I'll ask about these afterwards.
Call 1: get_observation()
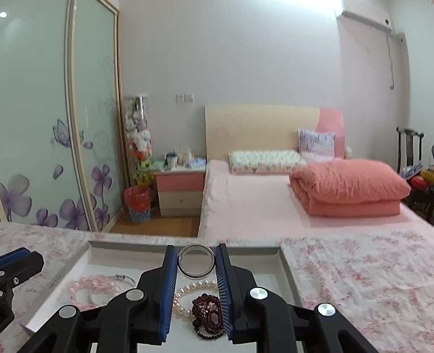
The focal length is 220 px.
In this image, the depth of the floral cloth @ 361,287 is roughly 25.8 centimeters.
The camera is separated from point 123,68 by 204.9 centimeters.
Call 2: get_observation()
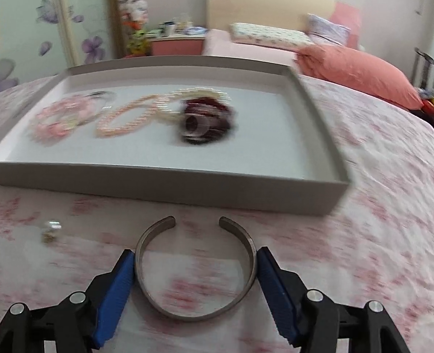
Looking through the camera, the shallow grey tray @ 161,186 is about 13.0 centimeters away.
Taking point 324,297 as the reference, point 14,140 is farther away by 11.0 centimeters.
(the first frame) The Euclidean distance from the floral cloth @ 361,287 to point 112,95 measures 234.6 centimeters.
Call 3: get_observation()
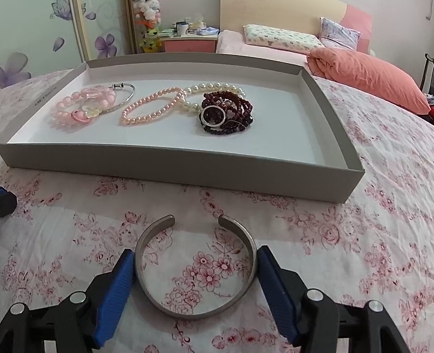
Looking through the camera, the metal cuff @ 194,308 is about 10.1 centimeters away.
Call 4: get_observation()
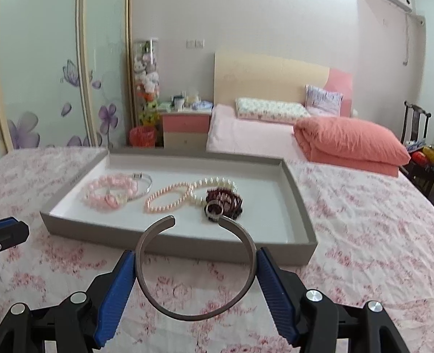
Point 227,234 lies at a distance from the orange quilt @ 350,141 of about 111.6 centimeters.
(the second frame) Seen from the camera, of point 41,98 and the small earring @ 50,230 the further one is point 41,98.
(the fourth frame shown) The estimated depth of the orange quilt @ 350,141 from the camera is 106.6 centimeters.
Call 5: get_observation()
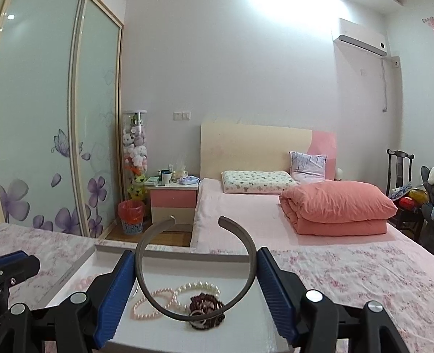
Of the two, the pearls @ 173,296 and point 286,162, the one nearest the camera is the pearls @ 173,296.
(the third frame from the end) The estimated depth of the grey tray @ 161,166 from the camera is 14.2 centimeters.
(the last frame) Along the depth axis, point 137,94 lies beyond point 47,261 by 185.3 centimeters.
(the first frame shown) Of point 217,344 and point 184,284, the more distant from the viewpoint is point 184,284.
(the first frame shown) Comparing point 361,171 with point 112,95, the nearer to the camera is point 361,171.
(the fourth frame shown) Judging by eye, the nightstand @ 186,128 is 203.4 centimeters from the camera.
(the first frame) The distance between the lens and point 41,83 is 98.4 centimeters.
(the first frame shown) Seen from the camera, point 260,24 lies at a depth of 193.2 centimeters.
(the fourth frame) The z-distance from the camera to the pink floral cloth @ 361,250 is 23.8 centimeters.
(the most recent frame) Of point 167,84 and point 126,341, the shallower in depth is point 126,341.
